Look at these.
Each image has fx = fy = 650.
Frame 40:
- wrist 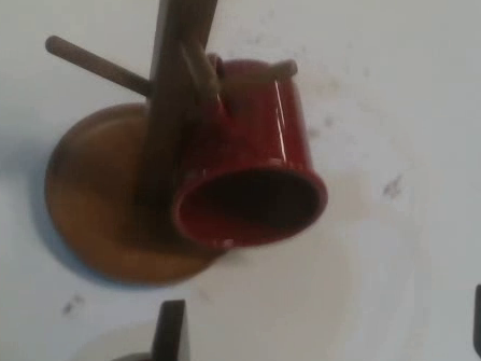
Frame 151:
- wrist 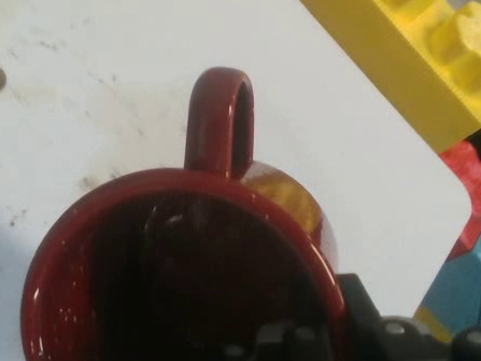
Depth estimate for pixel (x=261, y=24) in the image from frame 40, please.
23.7 inches
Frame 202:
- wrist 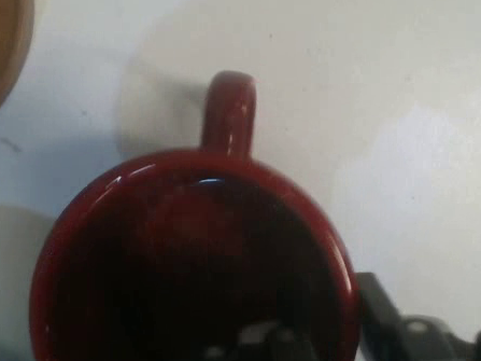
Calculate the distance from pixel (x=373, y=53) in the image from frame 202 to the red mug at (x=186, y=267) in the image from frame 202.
4.8 inches
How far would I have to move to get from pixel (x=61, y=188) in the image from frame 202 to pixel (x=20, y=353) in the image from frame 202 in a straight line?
3.0 inches
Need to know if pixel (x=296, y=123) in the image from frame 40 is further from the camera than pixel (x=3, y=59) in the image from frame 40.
No
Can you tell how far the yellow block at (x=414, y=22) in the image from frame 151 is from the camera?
34.2 inches
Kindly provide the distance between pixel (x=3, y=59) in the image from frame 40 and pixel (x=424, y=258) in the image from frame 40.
14.6 inches
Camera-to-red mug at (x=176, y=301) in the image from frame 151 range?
9.1 inches
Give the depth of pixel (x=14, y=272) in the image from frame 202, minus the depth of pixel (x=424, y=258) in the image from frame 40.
-9.5 inches
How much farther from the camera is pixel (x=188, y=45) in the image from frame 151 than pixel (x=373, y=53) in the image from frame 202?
9.2 inches
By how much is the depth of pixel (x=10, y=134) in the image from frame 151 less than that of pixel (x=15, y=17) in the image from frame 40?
5.4 inches
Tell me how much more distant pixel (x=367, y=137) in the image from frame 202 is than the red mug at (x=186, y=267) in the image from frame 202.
1.9 inches
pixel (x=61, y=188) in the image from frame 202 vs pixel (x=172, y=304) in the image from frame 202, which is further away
Pixel (x=61, y=188) in the image from frame 202
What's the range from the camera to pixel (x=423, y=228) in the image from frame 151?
22.2 inches
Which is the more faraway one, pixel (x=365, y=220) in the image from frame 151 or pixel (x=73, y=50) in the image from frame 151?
Pixel (x=365, y=220) in the image from frame 151
